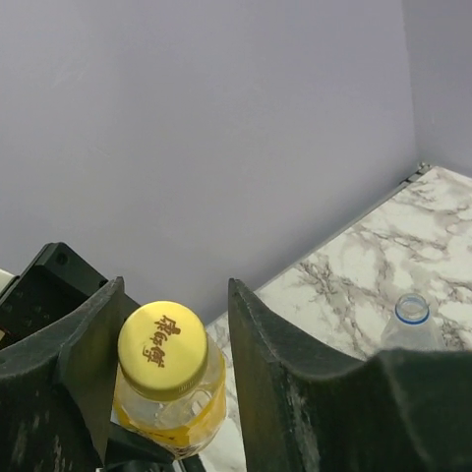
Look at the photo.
### Any idea how wide the yellow cap at pixel (163, 343) is in metres? Tell me briefly.
Somewhere near 0.028 m.

### Depth to the yellow bottle at pixel (169, 395), please. In metres, please. Tell me briefly.
Close to 0.117 m.

### So how far away from us is the yellow cap at pixel (163, 343) in this picture in metres? Tell me briefly.
The yellow cap at pixel (163, 343) sits about 0.120 m away.

